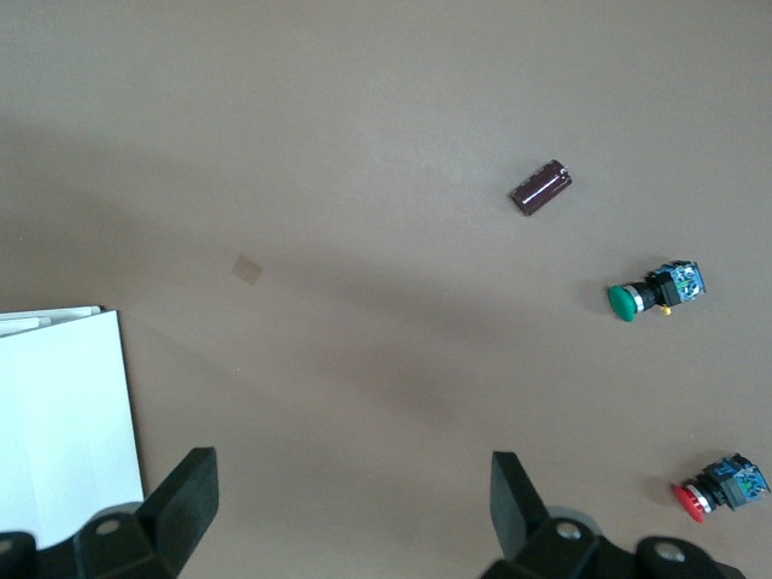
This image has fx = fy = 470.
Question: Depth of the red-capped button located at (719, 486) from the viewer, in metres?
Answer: ~0.472 metres

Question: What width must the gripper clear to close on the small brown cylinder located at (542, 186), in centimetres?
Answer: ~3.0 centimetres

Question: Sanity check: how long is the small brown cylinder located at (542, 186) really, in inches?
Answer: ~2.2 inches

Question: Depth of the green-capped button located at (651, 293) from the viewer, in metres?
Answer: ~0.449 metres

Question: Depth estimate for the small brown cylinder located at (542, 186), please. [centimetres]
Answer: ~44.4 centimetres

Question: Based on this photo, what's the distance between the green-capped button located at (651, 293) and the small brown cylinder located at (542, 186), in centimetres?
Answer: ~14.9 centimetres

